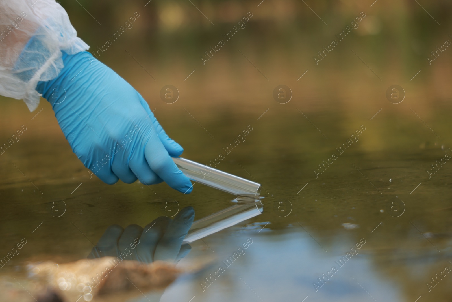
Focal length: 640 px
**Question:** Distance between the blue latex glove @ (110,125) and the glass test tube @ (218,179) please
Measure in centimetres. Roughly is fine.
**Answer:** Approximately 11 centimetres.

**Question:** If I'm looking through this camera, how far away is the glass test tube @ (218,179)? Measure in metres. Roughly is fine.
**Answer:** Roughly 0.62 metres from the viewpoint.

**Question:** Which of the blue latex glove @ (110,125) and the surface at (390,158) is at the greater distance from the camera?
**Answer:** The surface at (390,158) is the more distant one.

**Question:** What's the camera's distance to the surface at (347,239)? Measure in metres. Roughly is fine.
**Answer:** Its depth is about 0.52 metres.

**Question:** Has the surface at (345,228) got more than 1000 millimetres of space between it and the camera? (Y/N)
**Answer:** N

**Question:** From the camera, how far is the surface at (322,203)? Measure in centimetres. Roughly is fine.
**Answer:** Roughly 60 centimetres.

